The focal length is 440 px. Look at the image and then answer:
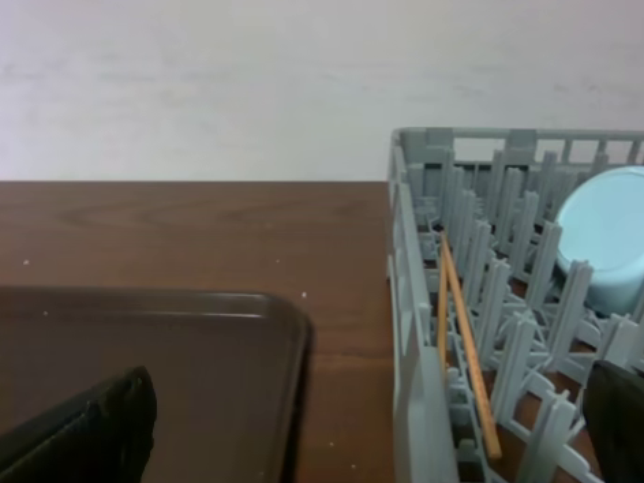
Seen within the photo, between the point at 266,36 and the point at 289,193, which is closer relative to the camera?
the point at 266,36

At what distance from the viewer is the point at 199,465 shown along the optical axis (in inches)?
10.35

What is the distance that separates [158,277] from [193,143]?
23.8cm

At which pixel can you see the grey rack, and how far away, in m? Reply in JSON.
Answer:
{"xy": [411, 270], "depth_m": 0.256}

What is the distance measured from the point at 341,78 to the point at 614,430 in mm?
528

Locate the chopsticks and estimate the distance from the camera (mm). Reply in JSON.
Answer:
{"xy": [465, 339], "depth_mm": 311}

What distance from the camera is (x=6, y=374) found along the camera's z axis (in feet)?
1.096

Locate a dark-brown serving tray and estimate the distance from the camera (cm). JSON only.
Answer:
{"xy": [105, 352], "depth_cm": 34.8}

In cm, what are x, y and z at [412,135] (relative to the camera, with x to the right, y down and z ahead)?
(10.3, -12.0, 49.4)

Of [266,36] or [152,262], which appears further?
[266,36]

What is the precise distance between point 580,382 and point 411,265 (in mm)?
156

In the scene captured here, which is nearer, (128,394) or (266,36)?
(128,394)

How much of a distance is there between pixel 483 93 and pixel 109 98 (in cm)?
47.6

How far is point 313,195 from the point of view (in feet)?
1.923

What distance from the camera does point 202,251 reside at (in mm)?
476

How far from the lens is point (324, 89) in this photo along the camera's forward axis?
55.8cm

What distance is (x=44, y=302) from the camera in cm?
40.0

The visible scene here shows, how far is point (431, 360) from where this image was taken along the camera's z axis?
0.626 feet

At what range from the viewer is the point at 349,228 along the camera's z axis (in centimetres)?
50.7

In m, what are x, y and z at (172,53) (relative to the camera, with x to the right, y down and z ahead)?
(-0.180, -0.228, 0.551)
